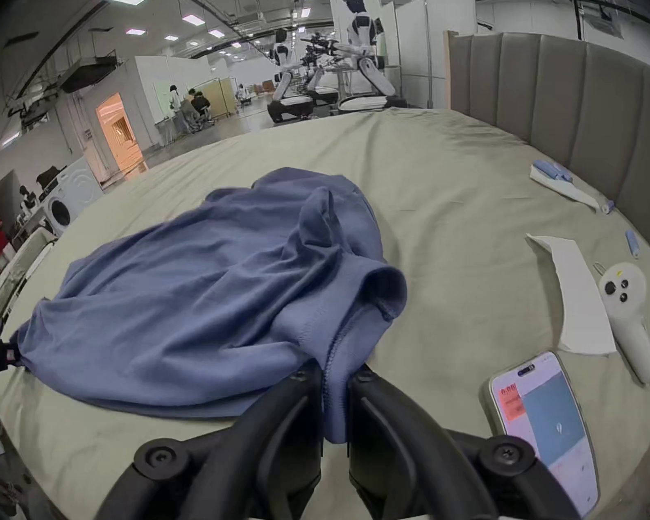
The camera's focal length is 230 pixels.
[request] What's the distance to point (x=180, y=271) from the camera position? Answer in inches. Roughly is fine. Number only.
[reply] 8
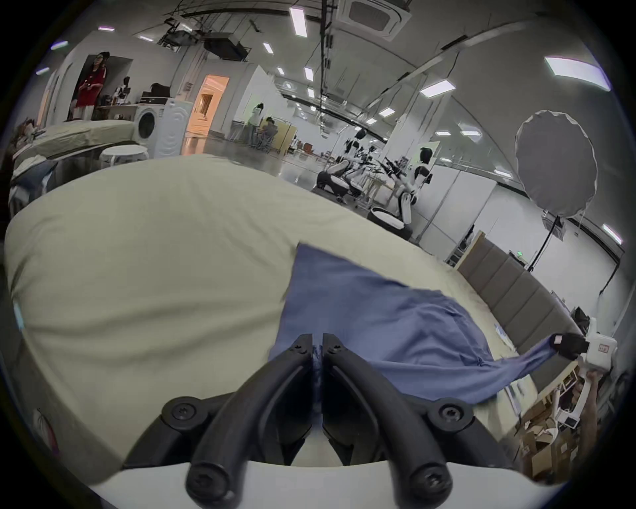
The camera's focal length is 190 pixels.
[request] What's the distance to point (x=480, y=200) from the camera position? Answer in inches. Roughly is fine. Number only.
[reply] 83
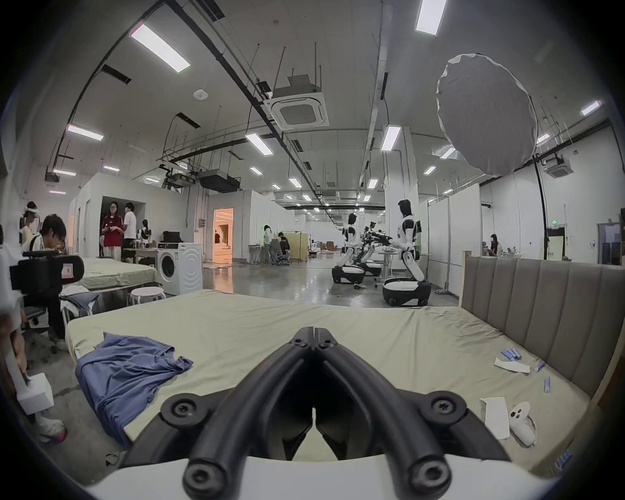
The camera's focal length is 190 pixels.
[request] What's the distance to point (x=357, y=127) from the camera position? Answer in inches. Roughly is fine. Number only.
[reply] 233
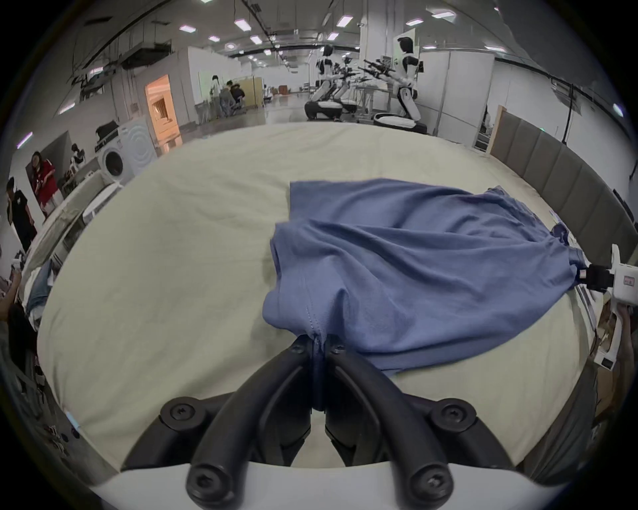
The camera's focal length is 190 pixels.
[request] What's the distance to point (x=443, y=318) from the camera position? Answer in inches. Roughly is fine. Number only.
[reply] 6
